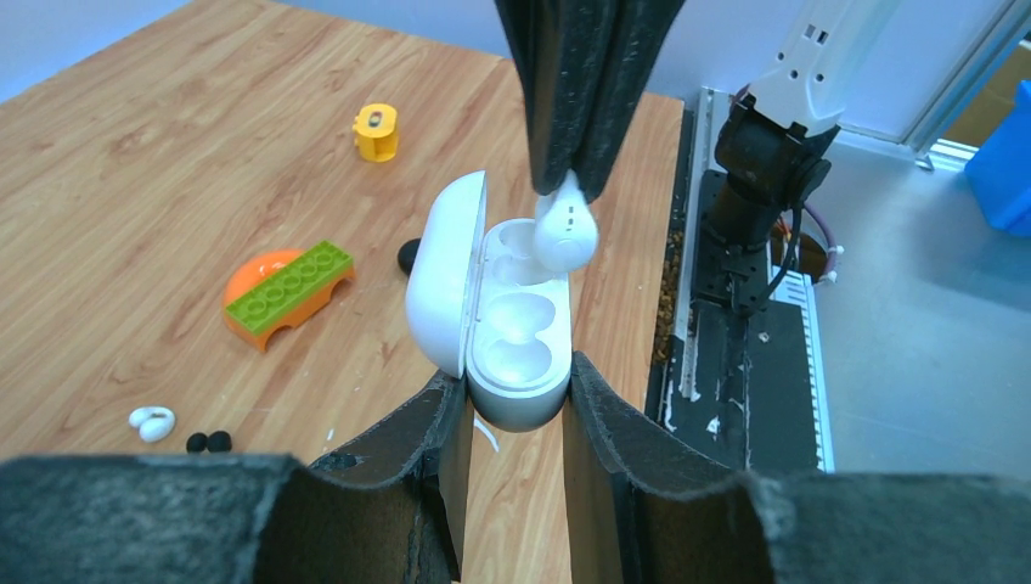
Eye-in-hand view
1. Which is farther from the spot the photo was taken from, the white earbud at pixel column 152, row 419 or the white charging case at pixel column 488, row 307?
white earbud
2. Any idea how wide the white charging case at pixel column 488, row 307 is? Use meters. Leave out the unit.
0.05
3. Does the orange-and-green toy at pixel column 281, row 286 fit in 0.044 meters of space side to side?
no
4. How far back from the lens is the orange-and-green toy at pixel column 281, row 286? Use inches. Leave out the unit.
16
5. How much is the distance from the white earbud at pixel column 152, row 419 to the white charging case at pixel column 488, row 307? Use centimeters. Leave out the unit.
33
